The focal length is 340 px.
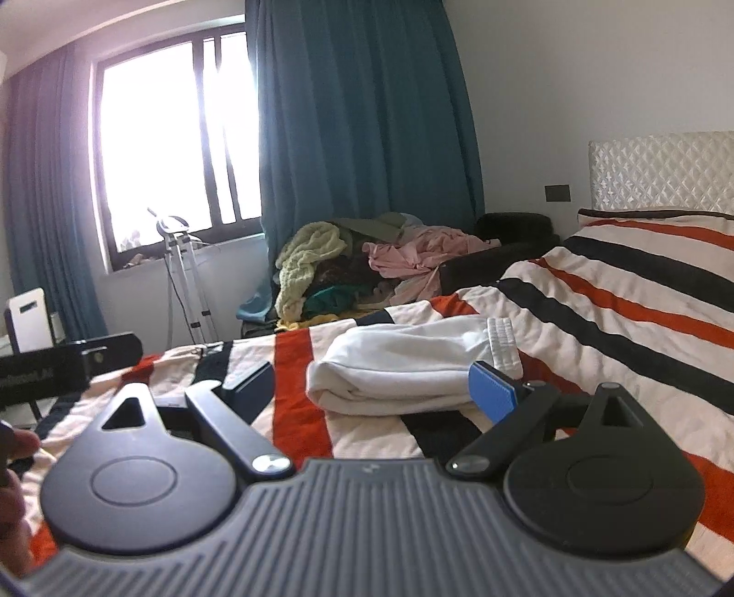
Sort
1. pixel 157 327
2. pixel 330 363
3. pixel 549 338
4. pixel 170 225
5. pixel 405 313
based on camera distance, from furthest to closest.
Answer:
pixel 157 327, pixel 170 225, pixel 405 313, pixel 549 338, pixel 330 363

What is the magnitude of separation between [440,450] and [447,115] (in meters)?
2.100

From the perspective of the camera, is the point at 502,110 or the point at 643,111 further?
the point at 502,110

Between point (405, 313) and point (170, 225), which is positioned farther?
point (170, 225)

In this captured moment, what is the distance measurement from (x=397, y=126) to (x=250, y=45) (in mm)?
1064

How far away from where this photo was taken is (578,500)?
0.042 meters

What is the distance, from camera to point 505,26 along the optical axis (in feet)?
4.700

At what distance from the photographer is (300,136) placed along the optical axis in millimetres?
1742

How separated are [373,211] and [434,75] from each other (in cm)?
102.5

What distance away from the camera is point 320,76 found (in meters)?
1.715

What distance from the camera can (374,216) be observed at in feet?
6.433

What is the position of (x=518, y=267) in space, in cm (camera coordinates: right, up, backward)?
(42.9, 5.7, -95.2)

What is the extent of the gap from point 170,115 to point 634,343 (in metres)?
2.433

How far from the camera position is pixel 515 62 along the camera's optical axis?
1.491 meters

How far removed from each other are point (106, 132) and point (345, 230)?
173.5 cm

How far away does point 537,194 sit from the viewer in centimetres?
169.1

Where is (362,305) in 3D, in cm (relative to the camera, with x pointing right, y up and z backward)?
(-5.2, -8.3, -150.7)

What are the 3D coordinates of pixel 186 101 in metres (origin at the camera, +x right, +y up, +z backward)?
(-1.175, 1.163, -1.682)

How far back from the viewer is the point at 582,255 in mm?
975

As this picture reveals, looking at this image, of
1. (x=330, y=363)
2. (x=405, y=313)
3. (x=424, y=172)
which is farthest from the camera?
(x=424, y=172)

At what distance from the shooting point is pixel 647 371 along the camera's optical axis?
43.4 cm

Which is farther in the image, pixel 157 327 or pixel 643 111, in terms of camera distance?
pixel 157 327

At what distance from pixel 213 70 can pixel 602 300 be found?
234.8 centimetres
